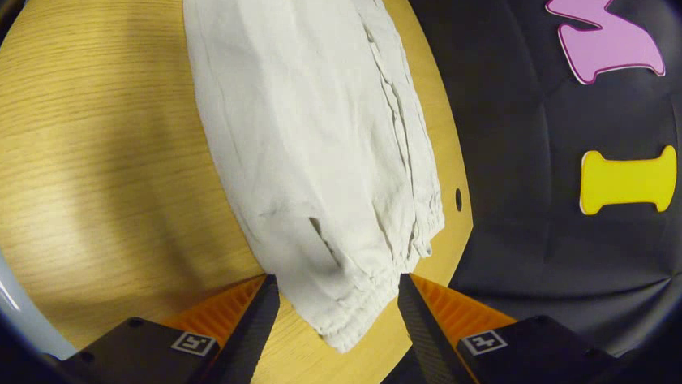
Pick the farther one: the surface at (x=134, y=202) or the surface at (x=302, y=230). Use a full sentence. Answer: Of the surface at (x=134, y=202) and the surface at (x=302, y=230), the more distant from the viewpoint is the surface at (x=302, y=230).
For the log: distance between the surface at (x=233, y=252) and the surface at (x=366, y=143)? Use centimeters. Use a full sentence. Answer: The surface at (x=233, y=252) and the surface at (x=366, y=143) sit about 15.8 centimetres from each other.
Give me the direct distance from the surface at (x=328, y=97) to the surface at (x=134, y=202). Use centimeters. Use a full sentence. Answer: The surface at (x=328, y=97) and the surface at (x=134, y=202) are 16.1 centimetres apart.
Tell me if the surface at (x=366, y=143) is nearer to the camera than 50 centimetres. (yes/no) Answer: yes
